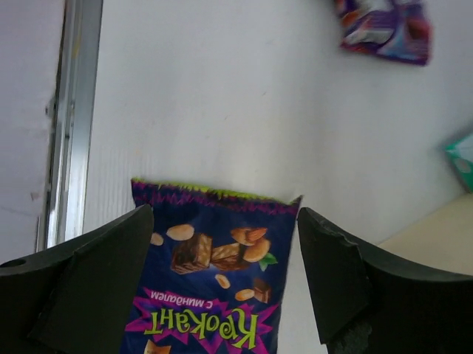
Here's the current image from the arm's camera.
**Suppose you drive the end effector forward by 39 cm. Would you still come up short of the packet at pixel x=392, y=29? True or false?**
false

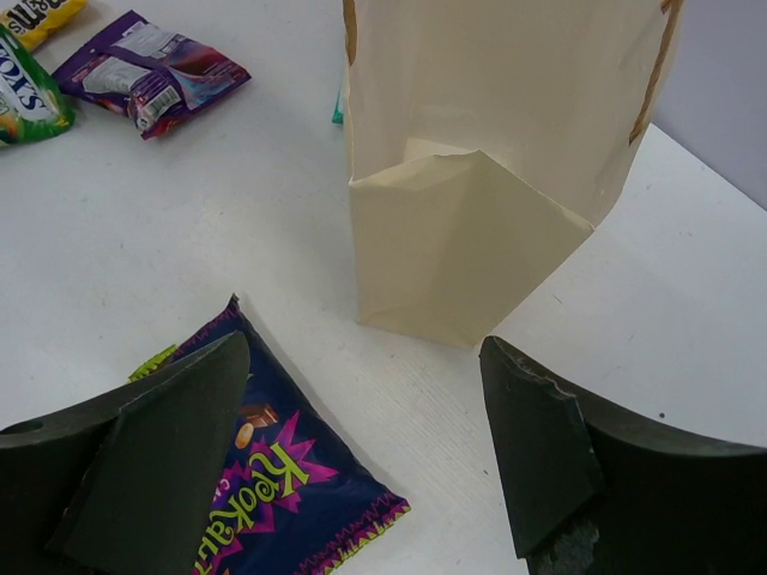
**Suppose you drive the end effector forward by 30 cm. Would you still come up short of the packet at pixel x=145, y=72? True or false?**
true

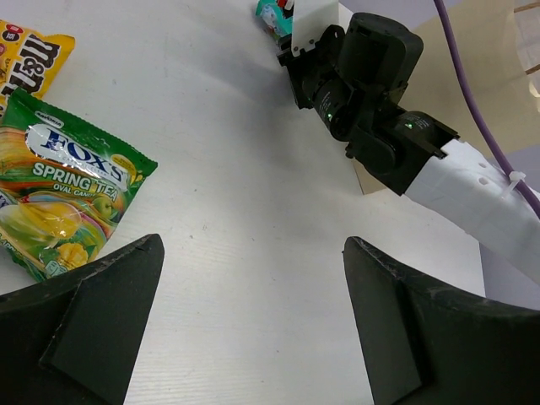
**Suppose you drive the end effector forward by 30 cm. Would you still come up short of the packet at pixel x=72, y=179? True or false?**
false

